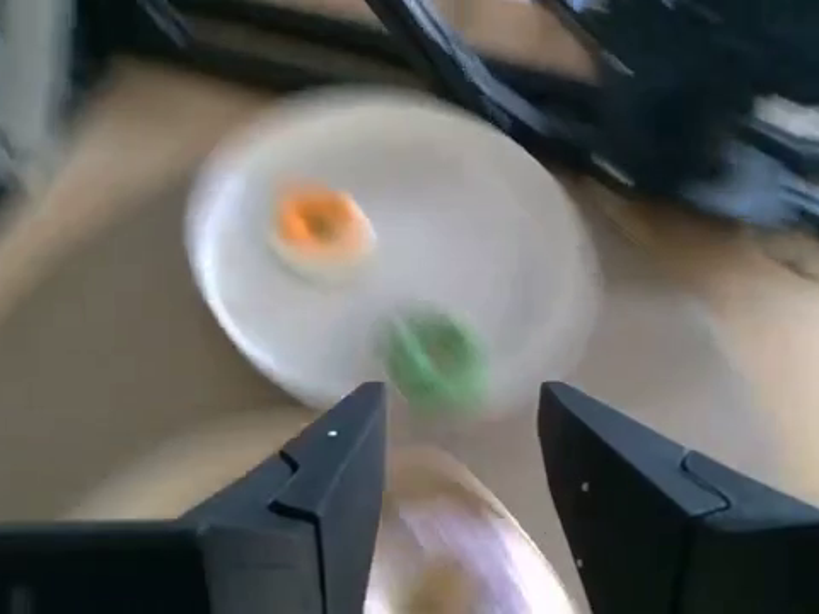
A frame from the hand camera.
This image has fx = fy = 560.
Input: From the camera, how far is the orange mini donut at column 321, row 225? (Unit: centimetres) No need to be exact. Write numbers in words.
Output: twenty-eight centimetres
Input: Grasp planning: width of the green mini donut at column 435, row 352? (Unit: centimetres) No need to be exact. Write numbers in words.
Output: five centimetres
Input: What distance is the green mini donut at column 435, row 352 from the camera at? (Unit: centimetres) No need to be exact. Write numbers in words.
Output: twenty-five centimetres
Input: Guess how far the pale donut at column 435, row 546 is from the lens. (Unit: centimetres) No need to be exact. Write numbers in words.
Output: nineteen centimetres
